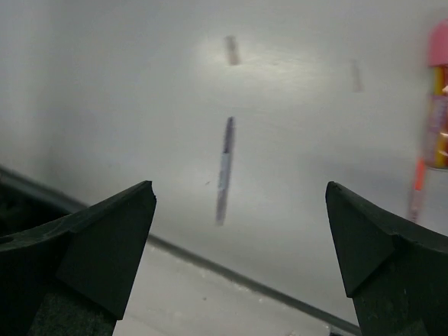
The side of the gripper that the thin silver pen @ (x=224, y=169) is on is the left.
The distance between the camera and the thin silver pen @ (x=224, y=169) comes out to 15 inches.
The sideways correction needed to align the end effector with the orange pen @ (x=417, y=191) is 7 inches to the right.
